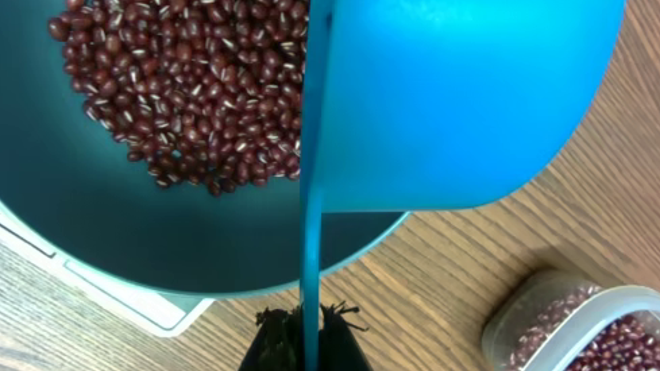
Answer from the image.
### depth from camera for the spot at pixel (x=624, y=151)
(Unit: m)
0.297 metres

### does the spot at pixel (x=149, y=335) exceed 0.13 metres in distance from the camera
yes

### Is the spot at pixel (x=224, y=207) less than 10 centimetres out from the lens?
no

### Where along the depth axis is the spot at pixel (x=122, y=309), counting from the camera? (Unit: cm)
23.5 centimetres

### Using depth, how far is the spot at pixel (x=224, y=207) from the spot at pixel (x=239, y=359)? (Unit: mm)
129 millimetres

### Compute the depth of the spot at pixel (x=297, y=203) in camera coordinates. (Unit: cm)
19.4 centimetres

